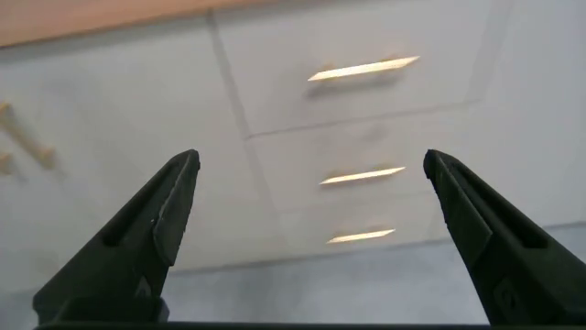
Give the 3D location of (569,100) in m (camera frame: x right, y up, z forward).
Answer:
(0.528, 0.121, 0.565)

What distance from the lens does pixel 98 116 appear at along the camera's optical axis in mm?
519

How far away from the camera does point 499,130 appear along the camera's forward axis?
0.605 metres

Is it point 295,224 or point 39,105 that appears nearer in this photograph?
point 39,105

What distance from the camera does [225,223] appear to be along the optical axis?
76.4cm

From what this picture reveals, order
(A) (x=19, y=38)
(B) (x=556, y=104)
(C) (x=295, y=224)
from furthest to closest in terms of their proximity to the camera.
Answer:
(C) (x=295, y=224), (B) (x=556, y=104), (A) (x=19, y=38)

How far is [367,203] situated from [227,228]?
1.194ft

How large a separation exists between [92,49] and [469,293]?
100.4cm

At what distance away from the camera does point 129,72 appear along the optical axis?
46.6 cm

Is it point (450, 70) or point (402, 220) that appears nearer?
point (450, 70)

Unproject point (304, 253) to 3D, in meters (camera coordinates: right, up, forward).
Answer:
(0.038, -0.271, 0.910)

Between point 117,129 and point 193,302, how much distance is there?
59.3 centimetres

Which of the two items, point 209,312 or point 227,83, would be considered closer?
point 227,83

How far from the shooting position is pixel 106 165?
0.599m

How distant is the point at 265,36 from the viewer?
1.452 ft

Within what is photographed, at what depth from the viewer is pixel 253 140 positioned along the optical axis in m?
0.578

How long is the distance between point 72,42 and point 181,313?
2.491 ft

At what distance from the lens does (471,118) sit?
1.893 feet

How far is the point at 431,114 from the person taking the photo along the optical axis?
56.3cm

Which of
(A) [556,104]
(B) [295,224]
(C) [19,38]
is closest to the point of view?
(C) [19,38]

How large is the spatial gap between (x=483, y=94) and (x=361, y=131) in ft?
0.746

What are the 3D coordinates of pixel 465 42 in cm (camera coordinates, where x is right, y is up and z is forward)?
(27.5, 19.2, 47.2)

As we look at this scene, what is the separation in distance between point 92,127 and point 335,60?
440mm
